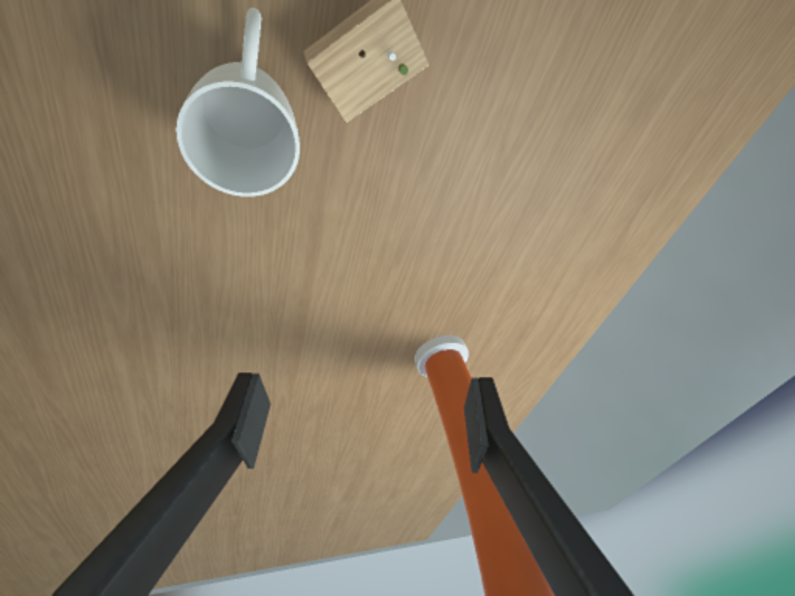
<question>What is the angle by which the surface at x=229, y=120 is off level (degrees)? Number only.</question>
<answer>0</answer>
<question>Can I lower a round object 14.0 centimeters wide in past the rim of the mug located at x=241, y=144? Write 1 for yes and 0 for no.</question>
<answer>0</answer>
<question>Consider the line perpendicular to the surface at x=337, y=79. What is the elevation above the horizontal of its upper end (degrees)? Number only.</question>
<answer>90</answer>
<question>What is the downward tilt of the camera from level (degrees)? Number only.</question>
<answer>45</answer>
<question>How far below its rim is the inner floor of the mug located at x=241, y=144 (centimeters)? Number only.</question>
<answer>8.0</answer>
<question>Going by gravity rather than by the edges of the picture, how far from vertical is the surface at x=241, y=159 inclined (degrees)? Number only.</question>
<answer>7</answer>
